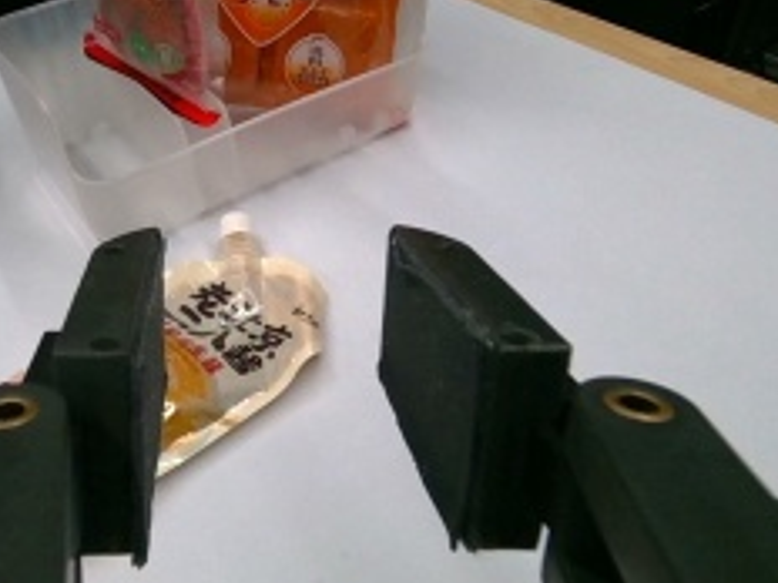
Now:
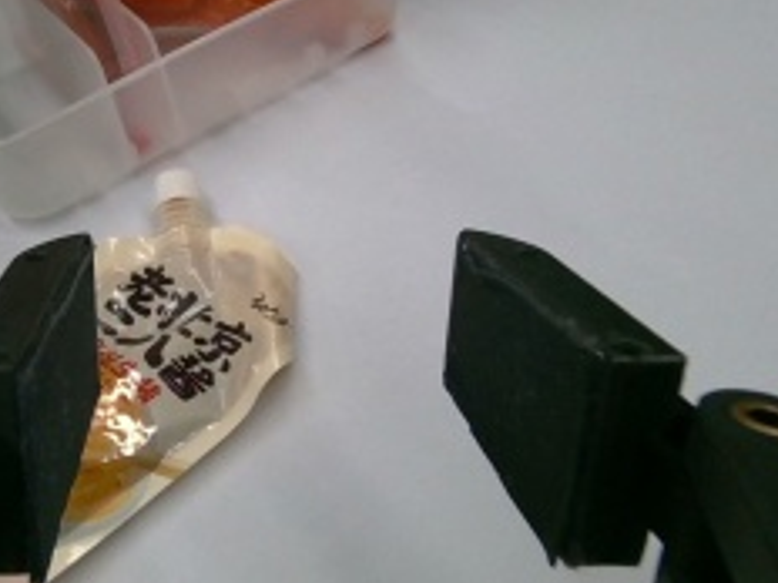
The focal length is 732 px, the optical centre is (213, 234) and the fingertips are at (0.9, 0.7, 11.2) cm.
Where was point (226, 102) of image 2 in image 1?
[276, 165]
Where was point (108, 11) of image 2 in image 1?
[189, 90]
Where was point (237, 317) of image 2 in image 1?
[281, 321]
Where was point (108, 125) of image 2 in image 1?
[186, 176]
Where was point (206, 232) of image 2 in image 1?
[258, 260]
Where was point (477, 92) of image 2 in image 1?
[475, 170]
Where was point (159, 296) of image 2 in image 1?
[221, 303]
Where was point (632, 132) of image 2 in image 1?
[593, 208]
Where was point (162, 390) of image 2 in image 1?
[224, 366]
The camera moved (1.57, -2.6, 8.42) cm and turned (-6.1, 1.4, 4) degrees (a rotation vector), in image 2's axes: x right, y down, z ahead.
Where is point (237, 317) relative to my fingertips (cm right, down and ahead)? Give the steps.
Match in image 1: (281, 321)
Lens distortion: small
With the camera's turn undone = (281, 321) rotated by (6.1, -1.4, -4) degrees = (266, 238)
Disparity in y = 238 - 317 = -79 px
Pixels from centre = 238 - 234 = 4 px
Depth = (focal length * move down - pixels from centre * move ahead) / disparity = (732 * (-2.6) - 4 * 8.42) / (-79) = (-1903.2 - 33.68) / (-79) = -1936.88 / (-79) = 24.5 cm
Right of the camera = (x - centre x) * depth / focal length = (237 - 213) * 24.5 / 732 = 0.8 cm
Down from the camera = (y - centre y) * depth / focal length = (317 - 234) * 24.5 / 732 = 2.8 cm
From the fingertips = (right, down, depth) - fingertips = (0.8, 2.8, 24.5) - (0.9, 0.7, 11.2) = (-0.1, 2.1, 13.3) cm
Would closing now pinch that exact spot? no
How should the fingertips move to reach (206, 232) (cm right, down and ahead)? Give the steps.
Match in image 1: (258, 260)
Lens distortion: small
With the camera's turn undone = (258, 260) rotated by (6.1, -1.4, -4) degrees = (239, 179)
Disparity in y = 179 - 232 = -53 px
Pixels from centre = 179 - 234 = -55 px
Depth = (focal length * move down - pixels from centre * move ahead) / disparity = (732 * (-2.6) - (-55) * 8.42) / (-53) = (-1903.2 - (-463.1)) / (-53) = -1440.1 / (-53) = 27.2 cm
Right of the camera = (x - centre x) * depth / focal length = (206 - 213) * 27.2 / 732 = -0.3 cm
Down from the camera = (y - centre y) * depth / focal length = (232 - 234) * 27.2 / 732 = -0.1 cm
From the fingertips = (right, down, depth) - fingertips = (-0.3, -0.1, 27.2) - (0.9, 0.7, 11.2) = (-1.2, -0.8, 16.0) cm
Would closing now pinch that exact spot? no
